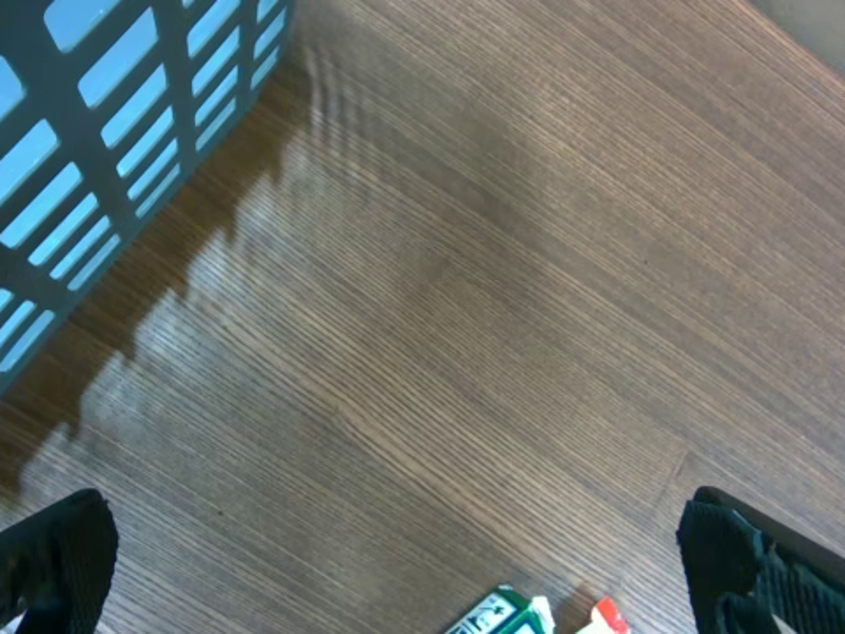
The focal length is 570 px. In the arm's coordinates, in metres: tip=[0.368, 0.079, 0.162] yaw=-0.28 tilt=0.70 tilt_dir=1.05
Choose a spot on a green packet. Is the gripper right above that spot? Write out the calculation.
Green packet: pixel (502, 608)
Spot straight below the gripper: (321, 473)
Offset right in the image ~ 0.078 m
Offset up in the image ~ -0.055 m
Image right, in the arm's axes = (cos(yaw), sin(yaw)) = (cos(-0.28), sin(-0.28)) = (0.961, -0.276)
Image up, in the arm's axes = (-sin(yaw), cos(yaw)) = (0.276, 0.961)
Move = offset right * image right + offset up * image up = 0.078 * (0.961, -0.276) + (-0.055) * (0.276, 0.961) = (0.060, -0.074) m
New position = tip + move = (0.368, 0.079) + (0.060, -0.074) = (0.428, 0.005) m
Length of the move = sqrt(0.060**2 + (-0.074)**2) = 0.095 m
Lined up (within 0.02 m)? 0.095 >= 0.02, so no
